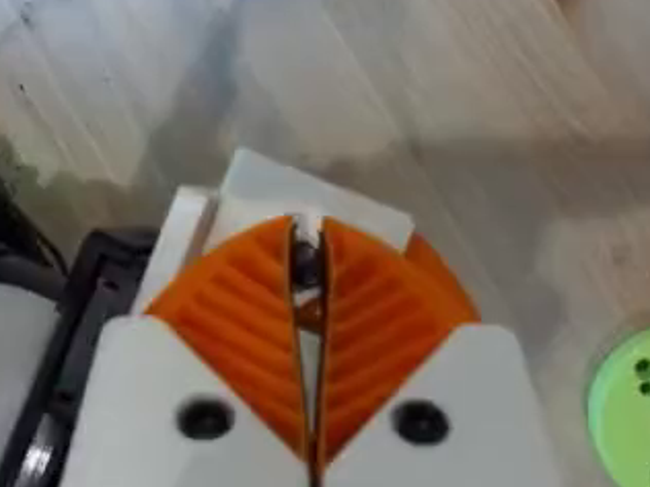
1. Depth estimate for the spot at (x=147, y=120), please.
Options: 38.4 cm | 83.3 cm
38.4 cm
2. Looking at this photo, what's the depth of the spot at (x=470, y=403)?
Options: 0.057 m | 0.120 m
0.120 m
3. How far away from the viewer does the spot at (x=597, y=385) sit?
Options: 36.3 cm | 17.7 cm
36.3 cm
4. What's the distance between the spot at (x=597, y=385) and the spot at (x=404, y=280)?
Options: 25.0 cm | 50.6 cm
25.0 cm
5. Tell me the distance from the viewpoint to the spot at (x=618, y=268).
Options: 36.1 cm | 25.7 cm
36.1 cm
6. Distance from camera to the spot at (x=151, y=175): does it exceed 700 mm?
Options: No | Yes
No
